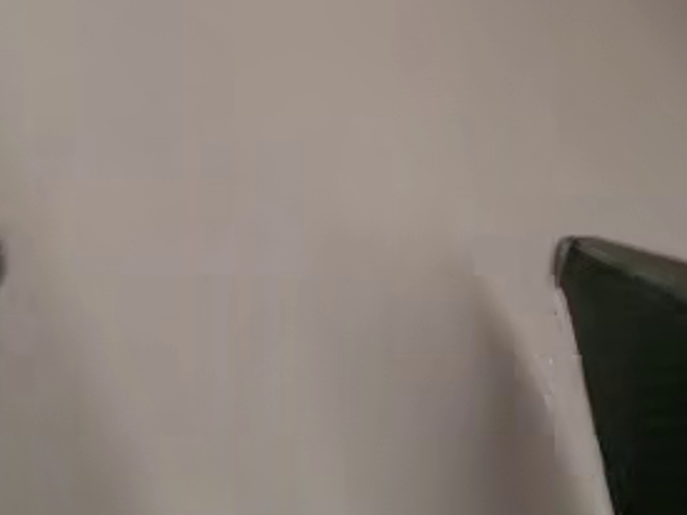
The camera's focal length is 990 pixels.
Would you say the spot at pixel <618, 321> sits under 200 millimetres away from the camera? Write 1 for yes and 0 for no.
1
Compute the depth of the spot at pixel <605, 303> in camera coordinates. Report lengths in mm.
92 millimetres
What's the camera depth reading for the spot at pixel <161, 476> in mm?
103 millimetres
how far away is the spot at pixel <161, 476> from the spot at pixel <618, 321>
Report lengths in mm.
48 millimetres
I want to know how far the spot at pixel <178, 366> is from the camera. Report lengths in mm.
109 millimetres
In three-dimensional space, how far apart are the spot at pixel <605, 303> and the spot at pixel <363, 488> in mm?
32 millimetres
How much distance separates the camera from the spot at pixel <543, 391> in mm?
109 millimetres
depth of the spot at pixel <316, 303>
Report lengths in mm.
113 millimetres
